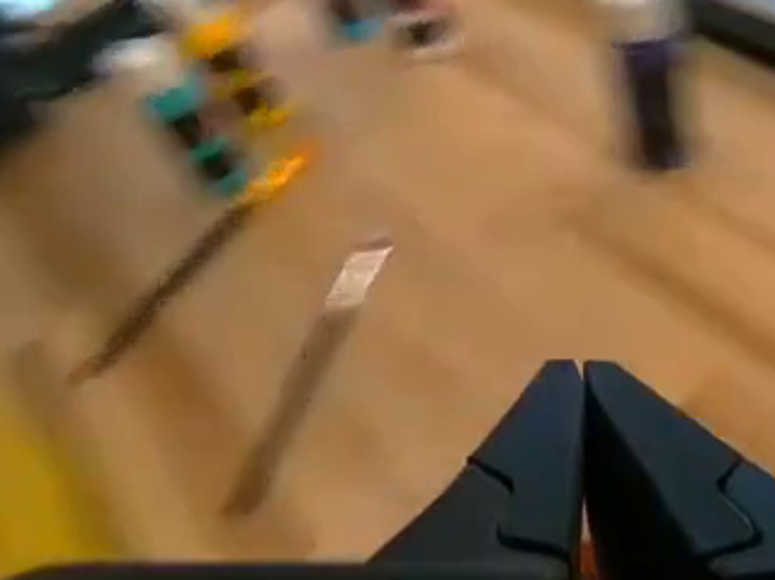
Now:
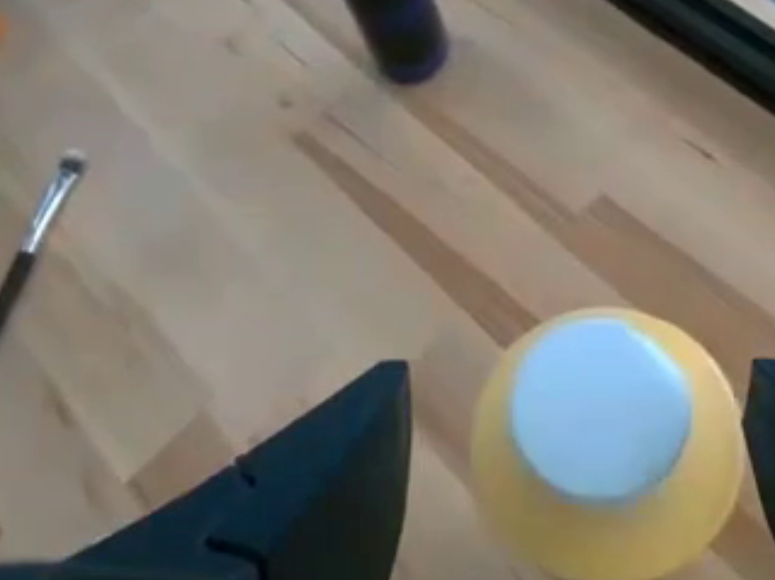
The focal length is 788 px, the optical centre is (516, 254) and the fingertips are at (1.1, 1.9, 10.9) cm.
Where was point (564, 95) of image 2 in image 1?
out of view
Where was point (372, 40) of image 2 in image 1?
[641, 130]
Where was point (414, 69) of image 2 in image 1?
[671, 157]
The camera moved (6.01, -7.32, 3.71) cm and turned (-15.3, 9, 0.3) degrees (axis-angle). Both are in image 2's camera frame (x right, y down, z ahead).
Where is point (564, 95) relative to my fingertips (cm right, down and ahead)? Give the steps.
Same point in image 1: out of view, so can't triangulate
Depth ≈ 33.6 cm
Right of the camera = (x − centre x) × depth ÷ focal length = (564 − 516) × 33.6 ÷ 788 = 2.0 cm
Down from the camera = (y − centre y) × depth ÷ focal length = (95 − 254) × 33.6 ÷ 788 = -6.8 cm
Offset = (right, down, depth) − fingertips = (2.0, -6.8, 33.6) − (1.1, 1.9, 10.9) = (0.9, -8.7, 22.7) cm
Would closing now pinch that exact spot? no
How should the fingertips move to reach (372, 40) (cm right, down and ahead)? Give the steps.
Same point in image 1: (641, 130)
Lens distortion: small
Without the rotation = (641, 130) rotated by (15.3, -9, -0.3) degrees = (519, -98)
Parallax in x = 519 − 372 = 147 px
Pixels from centre = 519 − 516 = 3 px
Depth = (focal length × move right − pixels from centre × move ahead) ÷ parallax = (788 × 6.01 − 3 × 3.71) ÷ 147 = (4735.88 − 11.13) ÷ 147 = 4724.75 ÷ 147 = 32.1 cm
Right of the camera = (x − centre x) × depth ÷ focal length = (372 − 516) × 32.1 ÷ 788 = -5.9 cm
Down from the camera = (y − centre y) × depth ÷ focal length = (40 − 254) × 32.1 ÷ 788 = -8.7 cm
Offset = (right, down, depth) − fingertips = (-5.9, -8.7, 32.1) − (1.1, 1.9, 10.9) = (-7.0, -10.6, 21.2) cm
Would closing now pinch that exact spot? no
